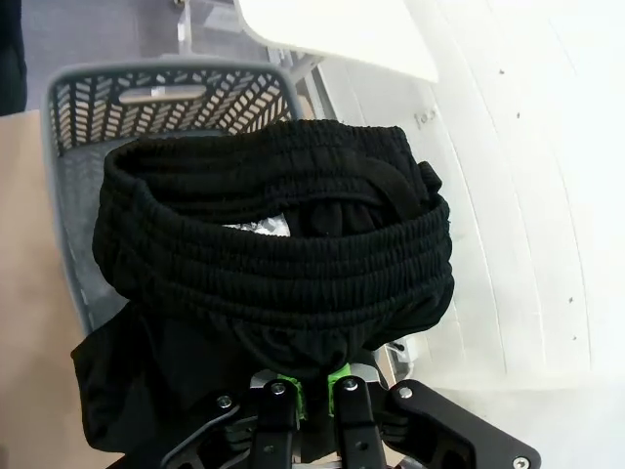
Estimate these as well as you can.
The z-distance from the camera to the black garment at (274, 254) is 10.1 centimetres.
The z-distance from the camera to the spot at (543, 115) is 103.2 centimetres.
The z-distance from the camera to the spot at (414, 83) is 140.4 centimetres.
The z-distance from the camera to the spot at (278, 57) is 154.6 centimetres.
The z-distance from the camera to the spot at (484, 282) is 136.7 centimetres.
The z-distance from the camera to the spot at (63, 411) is 23.6 centimetres.
